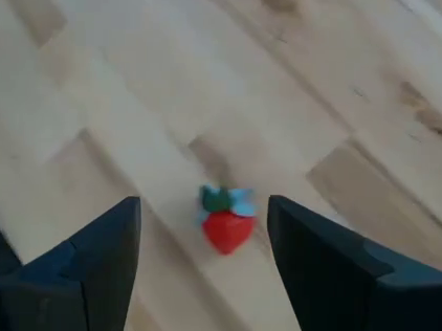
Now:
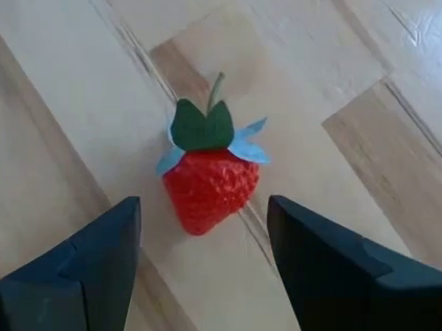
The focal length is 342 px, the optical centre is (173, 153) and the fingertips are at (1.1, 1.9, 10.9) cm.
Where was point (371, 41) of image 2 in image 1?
[336, 113]
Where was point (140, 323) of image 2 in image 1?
[200, 309]
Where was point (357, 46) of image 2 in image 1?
[326, 118]
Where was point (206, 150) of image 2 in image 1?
[221, 209]
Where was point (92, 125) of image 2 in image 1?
[160, 193]
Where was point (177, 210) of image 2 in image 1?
[211, 243]
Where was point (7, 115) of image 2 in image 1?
[113, 191]
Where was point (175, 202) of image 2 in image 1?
[208, 239]
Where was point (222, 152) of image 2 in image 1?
[229, 212]
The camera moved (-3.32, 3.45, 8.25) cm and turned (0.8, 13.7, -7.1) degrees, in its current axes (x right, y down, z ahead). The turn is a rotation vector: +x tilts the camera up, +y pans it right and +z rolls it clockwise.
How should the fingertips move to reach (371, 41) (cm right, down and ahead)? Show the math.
Match in image 1: (336, 113)
Lens distortion: small
Without the rotation = (336, 113) rotated by (-0.8, -13.7, 7.1) degrees = (247, 135)
Shift in x = 247 − 371 = -124 px
Pixels from centre = 247 − 173 = 74 px
Depth = (focal length × move right − pixels from centre × move ahead) ÷ shift = (342 × (-3.32) − 74 × 8.25) ÷ (-124) = (-1135.44 − 610.5) ÷ (-124) = -1745.94 ÷ (-124) = 14.1 cm
Right of the camera = (x − centre x) × depth ÷ focal length = (371 − 173) × 14.1 ÷ 342 = 8.2 cm
Down from the camera = (y − centre y) × depth ÷ focal length = (41 − 153) × 14.1 ÷ 342 = -4.6 cm
Offset = (right, down, depth) − fingertips = (8.2, -4.6, 14.1) − (1.1, 1.9, 10.9) = (7.1, -6.5, 3.2) cm
Between the fingers? no
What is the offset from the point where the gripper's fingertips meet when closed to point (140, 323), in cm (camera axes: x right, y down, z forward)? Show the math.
Match in image 1: (200, 309)
Lens distortion: small
Without the rotation = (200, 309) rotated by (-0.8, -13.7, 7.1) degrees = (97, 315)
Shift in x = 97 − 140 = -43 px
Pixels from centre = 97 − 173 = -76 px
Depth = (focal length × move right − pixels from centre × move ahead) ÷ shift = (342 × (-3.32) − (-76) × 8.25) ÷ (-43) = (-1135.44 − (-627)) ÷ (-43) = -508.44 ÷ (-43) = 11.8 cm
Right of the camera = (x − centre x) × depth ÷ focal length = (140 − 173) × 11.8 ÷ 342 = -1.1 cm
Down from the camera = (y − centre y) × depth ÷ focal length = (323 − 153) × 11.8 ÷ 342 = 5.9 cm
Offset = (right, down, depth) − fingertips = (-1.1, 5.9, 11.8) − (1.1, 1.9, 10.9) = (-2.2, 4.0, 0.9) cm
Between the fingers? no
